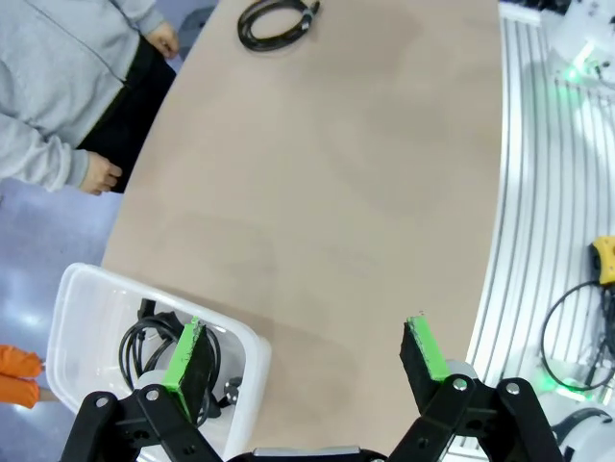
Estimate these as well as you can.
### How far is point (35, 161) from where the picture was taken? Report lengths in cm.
From the viewpoint of this photo, point (35, 161) is 53.5 cm away.

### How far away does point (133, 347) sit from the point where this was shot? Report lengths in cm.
The depth of point (133, 347) is 44.2 cm.

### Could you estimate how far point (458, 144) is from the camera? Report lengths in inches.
The range from the camera to point (458, 144) is 17.7 in.

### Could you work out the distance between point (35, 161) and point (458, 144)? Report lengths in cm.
The distance of point (35, 161) from point (458, 144) is about 76.6 cm.

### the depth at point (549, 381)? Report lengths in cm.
In this image, the depth of point (549, 381) is roughly 45.1 cm.

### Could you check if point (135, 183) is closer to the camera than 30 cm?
no

